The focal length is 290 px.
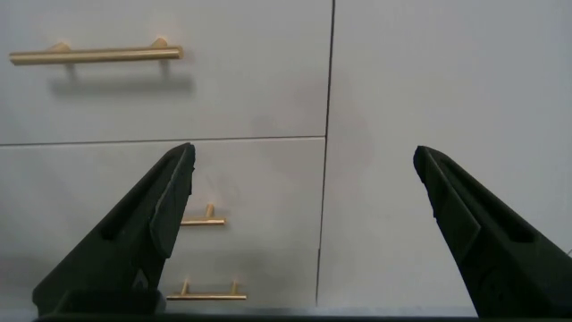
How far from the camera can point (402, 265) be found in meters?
0.56

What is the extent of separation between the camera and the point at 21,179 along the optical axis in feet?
1.24

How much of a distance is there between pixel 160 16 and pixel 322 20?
0.14m

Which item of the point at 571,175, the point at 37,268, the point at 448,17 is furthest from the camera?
the point at 37,268

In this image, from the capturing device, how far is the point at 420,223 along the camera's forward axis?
46.4 cm

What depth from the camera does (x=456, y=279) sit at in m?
0.61

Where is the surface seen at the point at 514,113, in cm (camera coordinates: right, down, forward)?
(25.7, -5.2, 32.4)

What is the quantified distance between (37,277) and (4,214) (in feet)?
0.77

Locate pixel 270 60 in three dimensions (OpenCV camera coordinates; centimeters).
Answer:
(-1.4, -9.4, 27.5)

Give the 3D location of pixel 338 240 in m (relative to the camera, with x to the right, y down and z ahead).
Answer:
(0.088, 0.135, 0.487)

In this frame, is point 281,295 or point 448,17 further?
point 281,295

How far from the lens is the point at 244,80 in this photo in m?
0.29

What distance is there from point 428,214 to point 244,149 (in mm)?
303

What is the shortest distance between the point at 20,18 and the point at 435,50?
0.37m

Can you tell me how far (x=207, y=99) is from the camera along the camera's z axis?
0.989 feet

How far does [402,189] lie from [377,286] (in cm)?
31.3

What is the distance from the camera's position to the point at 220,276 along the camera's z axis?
0.57 m

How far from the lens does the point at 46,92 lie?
0.953 feet

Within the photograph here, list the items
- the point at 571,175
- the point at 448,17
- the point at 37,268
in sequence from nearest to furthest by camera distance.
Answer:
the point at 448,17, the point at 571,175, the point at 37,268

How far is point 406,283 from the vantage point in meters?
0.60

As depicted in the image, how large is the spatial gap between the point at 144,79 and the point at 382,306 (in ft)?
2.29

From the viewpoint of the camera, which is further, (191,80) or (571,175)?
(571,175)
